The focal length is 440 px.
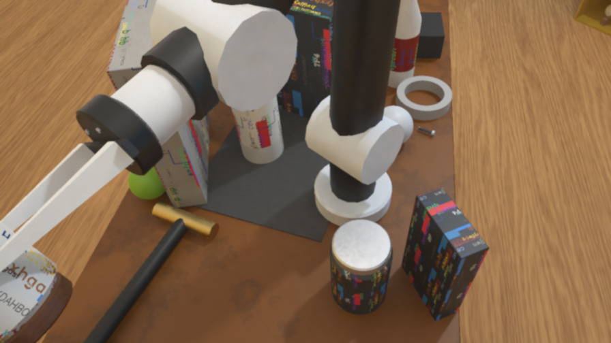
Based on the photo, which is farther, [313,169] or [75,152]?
[313,169]

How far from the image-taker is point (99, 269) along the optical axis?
0.670 m

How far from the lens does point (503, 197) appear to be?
1.506 metres

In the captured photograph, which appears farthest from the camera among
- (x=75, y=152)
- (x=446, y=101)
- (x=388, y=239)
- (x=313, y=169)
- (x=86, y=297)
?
(x=446, y=101)

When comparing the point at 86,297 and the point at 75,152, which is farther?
the point at 86,297

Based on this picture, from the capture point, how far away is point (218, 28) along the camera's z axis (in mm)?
356

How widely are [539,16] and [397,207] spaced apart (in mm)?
1993

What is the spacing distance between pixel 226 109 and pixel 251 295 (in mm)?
411

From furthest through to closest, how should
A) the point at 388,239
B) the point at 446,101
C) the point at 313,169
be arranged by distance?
1. the point at 446,101
2. the point at 313,169
3. the point at 388,239

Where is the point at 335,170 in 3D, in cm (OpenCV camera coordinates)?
(4.4, -0.1, 63.6)

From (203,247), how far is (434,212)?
0.366 meters

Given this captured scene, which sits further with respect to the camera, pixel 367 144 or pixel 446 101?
pixel 446 101

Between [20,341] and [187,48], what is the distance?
243 millimetres

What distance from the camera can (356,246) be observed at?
52.2cm

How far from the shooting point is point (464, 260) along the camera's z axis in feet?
1.518

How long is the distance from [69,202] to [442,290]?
16.47 inches

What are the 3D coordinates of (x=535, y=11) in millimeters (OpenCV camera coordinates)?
(1172, -818, 2234)

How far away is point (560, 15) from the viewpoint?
2192 millimetres

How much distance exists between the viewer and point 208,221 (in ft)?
2.247

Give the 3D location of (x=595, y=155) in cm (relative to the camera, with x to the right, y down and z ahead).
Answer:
(105.8, -5.8, 159.9)

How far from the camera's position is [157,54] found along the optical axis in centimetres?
35.7

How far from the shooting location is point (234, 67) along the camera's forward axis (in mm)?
368

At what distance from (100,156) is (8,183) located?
172.1 centimetres
